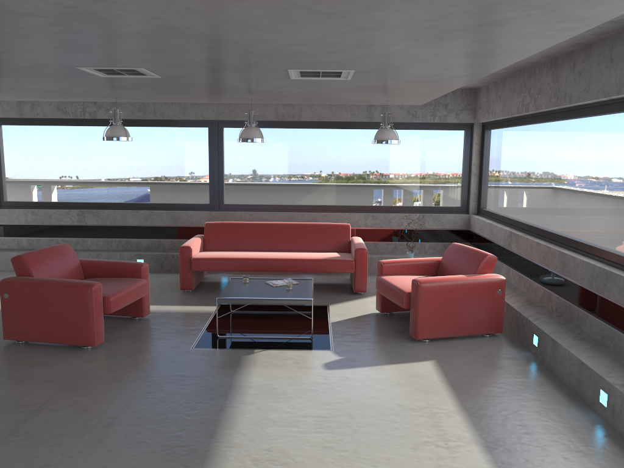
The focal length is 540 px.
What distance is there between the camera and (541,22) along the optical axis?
285 centimetres

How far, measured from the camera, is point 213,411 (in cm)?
410

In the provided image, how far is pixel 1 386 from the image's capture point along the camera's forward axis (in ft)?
14.7

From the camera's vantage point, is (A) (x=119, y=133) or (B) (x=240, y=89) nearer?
(B) (x=240, y=89)

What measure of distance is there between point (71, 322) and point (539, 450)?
4258 mm

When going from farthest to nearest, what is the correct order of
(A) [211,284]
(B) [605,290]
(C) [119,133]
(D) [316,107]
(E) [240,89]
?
(D) [316,107] > (A) [211,284] > (C) [119,133] > (E) [240,89] > (B) [605,290]

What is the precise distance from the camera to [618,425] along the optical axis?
12.7 ft

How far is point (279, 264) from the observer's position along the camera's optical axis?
24.2 feet

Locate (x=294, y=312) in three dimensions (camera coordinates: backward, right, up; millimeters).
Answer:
(-6642, -221, -962)

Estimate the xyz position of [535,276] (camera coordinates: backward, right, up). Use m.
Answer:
(-6.28, 2.60, -0.49)

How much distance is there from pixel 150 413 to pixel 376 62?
3165 millimetres

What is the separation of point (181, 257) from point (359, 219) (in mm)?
3061

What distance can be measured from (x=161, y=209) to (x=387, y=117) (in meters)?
4.15

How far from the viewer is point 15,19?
2.92 m

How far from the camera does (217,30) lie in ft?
10.3

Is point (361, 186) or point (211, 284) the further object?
point (361, 186)

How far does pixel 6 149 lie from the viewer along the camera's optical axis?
354 inches

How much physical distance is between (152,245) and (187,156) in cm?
161

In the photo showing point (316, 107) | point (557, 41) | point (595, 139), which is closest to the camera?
point (557, 41)

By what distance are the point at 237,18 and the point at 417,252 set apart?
674cm

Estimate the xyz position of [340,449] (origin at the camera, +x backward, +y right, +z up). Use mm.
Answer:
(-3595, 193, -1433)

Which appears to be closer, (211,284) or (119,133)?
(119,133)

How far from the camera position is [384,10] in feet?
8.67
